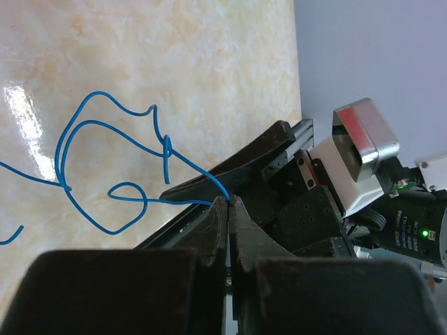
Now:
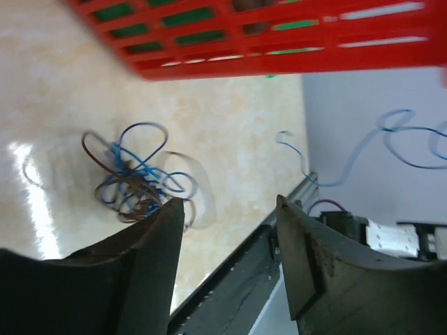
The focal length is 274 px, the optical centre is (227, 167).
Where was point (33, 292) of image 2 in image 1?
on the gripper
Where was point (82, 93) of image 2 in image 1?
out of view
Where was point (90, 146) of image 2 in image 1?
out of view
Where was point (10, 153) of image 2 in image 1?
out of view
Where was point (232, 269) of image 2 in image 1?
[183, 231]
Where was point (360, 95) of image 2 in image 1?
[365, 22]
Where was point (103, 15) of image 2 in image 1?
out of view
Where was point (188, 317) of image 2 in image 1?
hidden
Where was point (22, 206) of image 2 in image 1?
out of view
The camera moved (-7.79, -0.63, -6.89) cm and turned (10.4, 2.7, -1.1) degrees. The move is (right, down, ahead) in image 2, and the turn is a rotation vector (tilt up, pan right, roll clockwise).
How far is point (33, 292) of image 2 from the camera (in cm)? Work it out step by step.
In image 1: it moves with the camera, so can't triangulate
Depth by eye ≈ 4.2 cm
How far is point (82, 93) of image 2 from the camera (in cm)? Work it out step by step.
In image 1: out of view, so can't triangulate
Depth by eye ≈ 19.9 cm
